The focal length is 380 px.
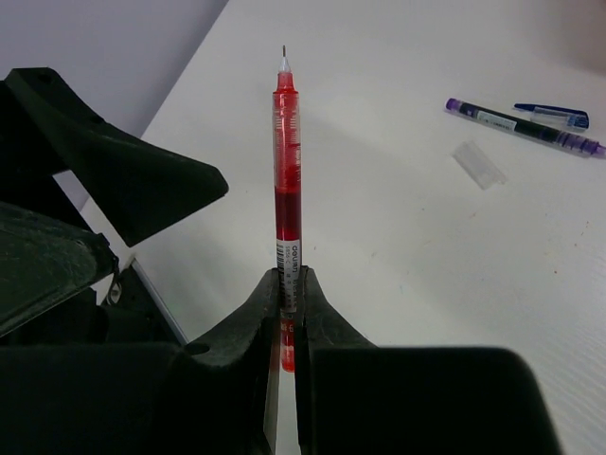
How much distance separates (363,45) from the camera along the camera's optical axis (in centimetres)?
38.0

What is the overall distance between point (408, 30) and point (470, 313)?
267 millimetres

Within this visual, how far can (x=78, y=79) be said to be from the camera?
1.644 feet

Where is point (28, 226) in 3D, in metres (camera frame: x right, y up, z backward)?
(-0.076, 0.001, -0.102)

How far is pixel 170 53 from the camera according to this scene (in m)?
0.560

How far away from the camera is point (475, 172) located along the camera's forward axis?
0.282 meters

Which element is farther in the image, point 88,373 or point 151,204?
point 151,204

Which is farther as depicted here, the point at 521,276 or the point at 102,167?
the point at 521,276

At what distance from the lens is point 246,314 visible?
0.097 metres

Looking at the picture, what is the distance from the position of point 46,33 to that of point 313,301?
0.543m

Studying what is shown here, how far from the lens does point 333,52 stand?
0.399m

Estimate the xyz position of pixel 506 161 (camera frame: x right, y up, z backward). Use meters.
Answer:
(0.148, 0.050, -0.273)

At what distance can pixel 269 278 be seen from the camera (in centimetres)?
13.1

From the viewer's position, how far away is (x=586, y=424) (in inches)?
8.21

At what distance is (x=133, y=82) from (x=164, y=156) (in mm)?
467

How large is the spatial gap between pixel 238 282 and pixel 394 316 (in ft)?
0.537

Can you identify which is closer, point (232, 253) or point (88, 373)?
point (88, 373)

